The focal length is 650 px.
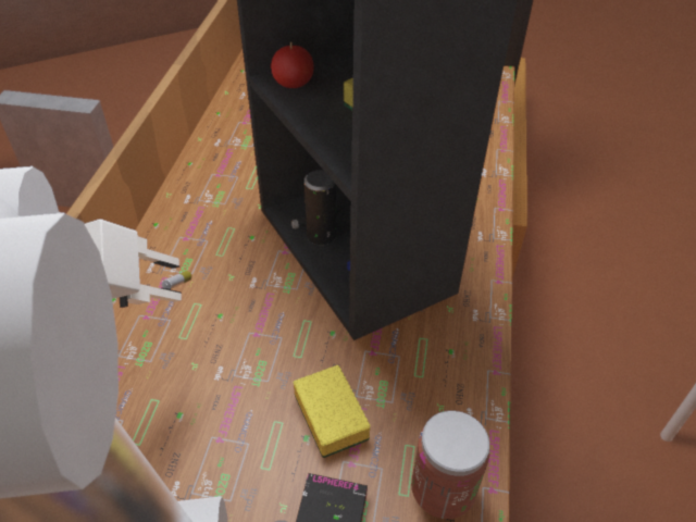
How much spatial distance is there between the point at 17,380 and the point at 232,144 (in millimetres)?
1244

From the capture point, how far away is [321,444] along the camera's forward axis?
87.5 cm

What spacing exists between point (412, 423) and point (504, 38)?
0.528m

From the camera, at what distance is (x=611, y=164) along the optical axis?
2.390 meters

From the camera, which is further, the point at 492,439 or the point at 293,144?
the point at 293,144

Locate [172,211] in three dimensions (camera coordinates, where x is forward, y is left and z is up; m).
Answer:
(1.248, 0.339, 0.095)

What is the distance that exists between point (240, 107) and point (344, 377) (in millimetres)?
799

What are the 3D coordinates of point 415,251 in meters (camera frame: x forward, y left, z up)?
(0.967, -0.100, 0.014)

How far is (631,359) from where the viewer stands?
5.901 feet

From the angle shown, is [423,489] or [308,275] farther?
[308,275]

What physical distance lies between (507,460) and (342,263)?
422mm

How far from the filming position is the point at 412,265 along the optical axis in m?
0.986

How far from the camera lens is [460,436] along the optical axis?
30.67 inches

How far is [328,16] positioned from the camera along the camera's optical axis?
103.4 cm

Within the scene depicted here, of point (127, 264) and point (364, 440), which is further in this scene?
point (364, 440)

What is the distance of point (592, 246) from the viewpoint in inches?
82.65

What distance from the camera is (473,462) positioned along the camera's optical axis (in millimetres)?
756

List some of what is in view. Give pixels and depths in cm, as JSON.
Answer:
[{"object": "jar", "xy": [449, 464], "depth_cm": 75.4}, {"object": "sponge", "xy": [331, 411], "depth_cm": 90.7}]
